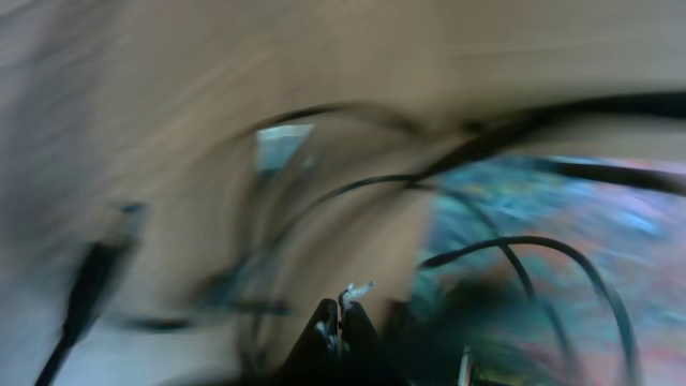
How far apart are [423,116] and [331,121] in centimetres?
32.5

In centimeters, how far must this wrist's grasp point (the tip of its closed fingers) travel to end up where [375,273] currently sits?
38.8

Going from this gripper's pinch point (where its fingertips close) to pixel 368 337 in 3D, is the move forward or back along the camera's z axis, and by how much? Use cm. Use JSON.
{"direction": "back", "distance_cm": 2.5}

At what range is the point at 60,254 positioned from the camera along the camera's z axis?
15.5 centimetres

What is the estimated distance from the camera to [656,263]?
2.556 ft

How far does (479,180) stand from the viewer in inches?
31.60

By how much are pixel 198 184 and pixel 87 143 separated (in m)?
0.066

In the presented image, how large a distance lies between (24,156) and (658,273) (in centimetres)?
109.8

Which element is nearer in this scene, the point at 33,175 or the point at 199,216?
the point at 33,175

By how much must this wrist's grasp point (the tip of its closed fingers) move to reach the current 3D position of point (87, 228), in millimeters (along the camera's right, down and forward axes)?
(-121, -17, 69)

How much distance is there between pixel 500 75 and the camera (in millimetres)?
607

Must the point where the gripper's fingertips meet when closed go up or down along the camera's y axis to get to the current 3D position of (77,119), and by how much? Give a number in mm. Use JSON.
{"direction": "up", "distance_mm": 68}

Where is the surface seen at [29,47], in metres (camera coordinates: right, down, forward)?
(-0.130, -0.060, 0.142)

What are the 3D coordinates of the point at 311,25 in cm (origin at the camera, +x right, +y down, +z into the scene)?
(-3.0, -15.3, 31.4)

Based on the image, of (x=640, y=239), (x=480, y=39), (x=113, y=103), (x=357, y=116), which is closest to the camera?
(x=113, y=103)

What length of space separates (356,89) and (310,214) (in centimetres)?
16.1

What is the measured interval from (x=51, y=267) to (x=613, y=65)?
0.699m

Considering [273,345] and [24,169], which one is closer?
[24,169]

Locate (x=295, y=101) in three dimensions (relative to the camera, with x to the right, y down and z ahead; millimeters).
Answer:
(-42, -79, 299)

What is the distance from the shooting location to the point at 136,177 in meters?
0.183

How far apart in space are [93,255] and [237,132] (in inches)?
4.56

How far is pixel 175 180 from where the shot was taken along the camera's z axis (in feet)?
0.667

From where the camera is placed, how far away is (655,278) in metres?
0.802

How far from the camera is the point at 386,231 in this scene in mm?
497

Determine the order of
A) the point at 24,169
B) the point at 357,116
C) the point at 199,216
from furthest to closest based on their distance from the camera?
the point at 357,116, the point at 199,216, the point at 24,169

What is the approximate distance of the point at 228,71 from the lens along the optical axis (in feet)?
0.767

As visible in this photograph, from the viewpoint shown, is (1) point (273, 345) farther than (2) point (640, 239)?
No
